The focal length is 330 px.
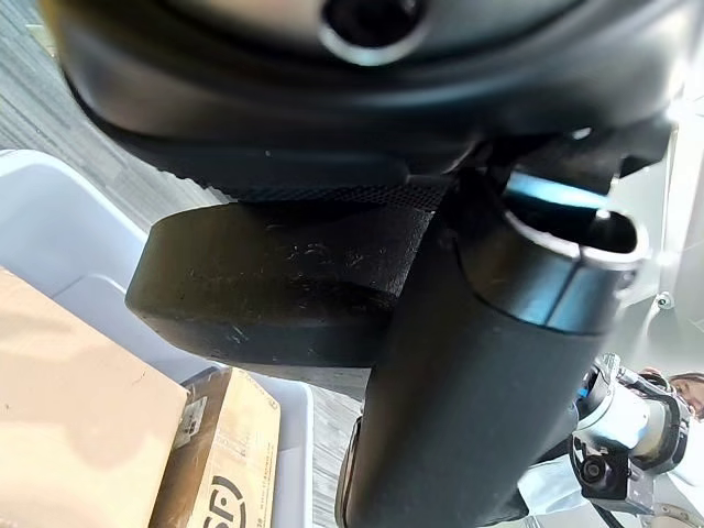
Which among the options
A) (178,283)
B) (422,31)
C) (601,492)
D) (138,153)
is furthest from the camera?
(601,492)

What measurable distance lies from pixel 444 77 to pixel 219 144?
44mm

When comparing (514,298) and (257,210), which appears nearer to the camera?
(514,298)

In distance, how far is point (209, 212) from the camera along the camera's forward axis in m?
0.100

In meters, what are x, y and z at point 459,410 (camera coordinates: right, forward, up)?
(0.021, 0.076, -0.031)

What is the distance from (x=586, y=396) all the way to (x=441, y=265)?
239 millimetres

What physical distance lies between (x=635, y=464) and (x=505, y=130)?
305mm

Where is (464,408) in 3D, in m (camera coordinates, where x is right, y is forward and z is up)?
(0.022, 0.076, -0.030)

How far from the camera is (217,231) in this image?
0.325 ft

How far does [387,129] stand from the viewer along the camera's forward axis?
0.060m

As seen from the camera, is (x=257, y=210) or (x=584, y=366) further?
(x=257, y=210)

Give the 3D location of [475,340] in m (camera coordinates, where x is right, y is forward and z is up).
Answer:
(0.023, 0.071, -0.014)

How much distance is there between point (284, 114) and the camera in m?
0.060

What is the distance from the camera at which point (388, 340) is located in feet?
0.281

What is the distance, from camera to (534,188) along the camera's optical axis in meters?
0.065

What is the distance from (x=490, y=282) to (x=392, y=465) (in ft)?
0.179

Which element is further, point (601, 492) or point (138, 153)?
point (601, 492)

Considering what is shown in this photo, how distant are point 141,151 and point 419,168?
0.193 ft

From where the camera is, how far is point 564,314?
0.062 m

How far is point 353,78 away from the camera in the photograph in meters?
0.056

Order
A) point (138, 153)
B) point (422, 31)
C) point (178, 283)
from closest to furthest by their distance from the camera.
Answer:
point (422, 31)
point (138, 153)
point (178, 283)

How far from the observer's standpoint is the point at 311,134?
0.063 meters

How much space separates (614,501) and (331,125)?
335mm
